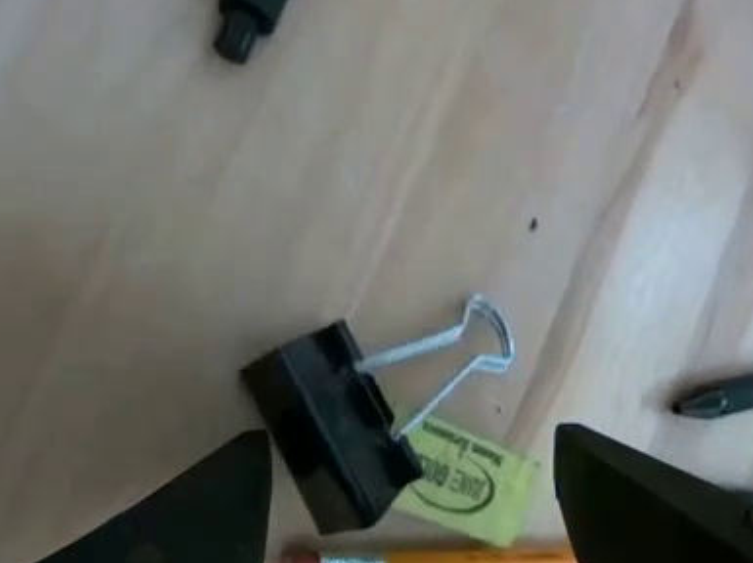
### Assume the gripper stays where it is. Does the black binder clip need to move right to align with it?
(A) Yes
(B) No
A

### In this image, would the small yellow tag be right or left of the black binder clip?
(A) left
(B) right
B

